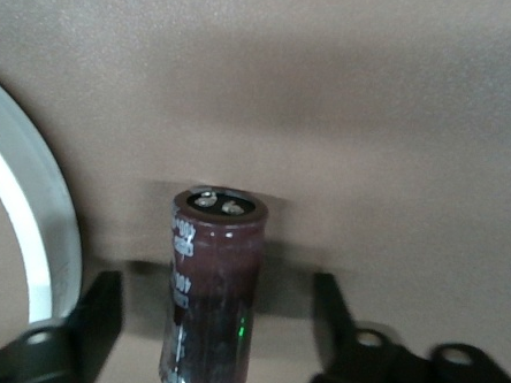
To have my jaws aim straight at the capacitor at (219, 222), which way in my camera view: up or down?
=> up
